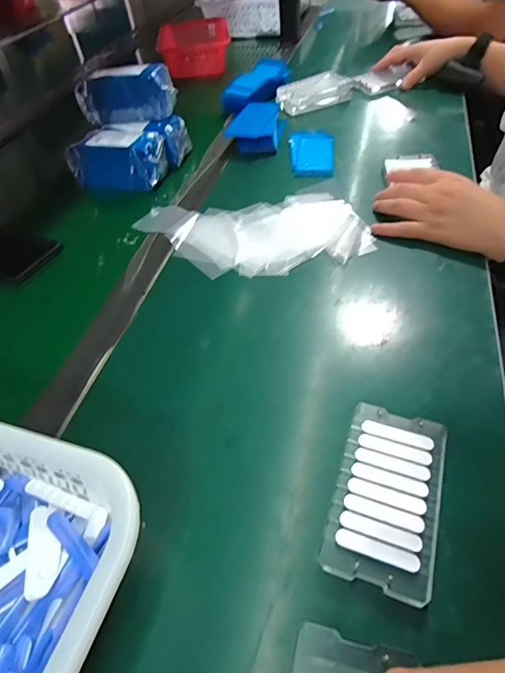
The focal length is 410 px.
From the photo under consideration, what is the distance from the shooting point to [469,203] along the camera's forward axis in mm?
438

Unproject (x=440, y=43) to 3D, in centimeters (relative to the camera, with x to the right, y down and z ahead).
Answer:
(31.7, -49.5, 69.8)

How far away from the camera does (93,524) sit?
247 millimetres

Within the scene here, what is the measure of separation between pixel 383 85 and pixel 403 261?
46.9cm

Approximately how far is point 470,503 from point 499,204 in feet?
1.038

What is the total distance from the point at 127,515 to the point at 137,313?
24.2 centimetres

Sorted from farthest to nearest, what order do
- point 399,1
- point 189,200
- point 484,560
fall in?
point 399,1 → point 189,200 → point 484,560

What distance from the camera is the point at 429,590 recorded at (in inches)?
9.77

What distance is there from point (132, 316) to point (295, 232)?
0.214 m

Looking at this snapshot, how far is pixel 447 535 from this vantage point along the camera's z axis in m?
0.272

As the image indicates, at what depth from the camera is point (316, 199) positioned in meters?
0.528

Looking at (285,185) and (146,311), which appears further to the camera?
(285,185)

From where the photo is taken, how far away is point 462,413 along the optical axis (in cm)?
32.8

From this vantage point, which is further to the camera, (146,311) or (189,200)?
(189,200)

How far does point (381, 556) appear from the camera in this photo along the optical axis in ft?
0.848

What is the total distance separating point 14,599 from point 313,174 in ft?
1.800

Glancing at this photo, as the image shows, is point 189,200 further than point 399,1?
No

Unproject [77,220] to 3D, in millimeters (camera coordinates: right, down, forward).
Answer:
(-243, -161, 574)

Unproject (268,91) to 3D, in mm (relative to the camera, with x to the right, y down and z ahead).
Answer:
(27, -425, 717)

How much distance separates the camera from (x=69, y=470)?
9.64 inches

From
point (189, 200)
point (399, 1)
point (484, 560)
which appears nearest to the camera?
point (484, 560)

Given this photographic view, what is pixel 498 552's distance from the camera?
261 mm

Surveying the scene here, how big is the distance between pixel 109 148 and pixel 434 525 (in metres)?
0.578
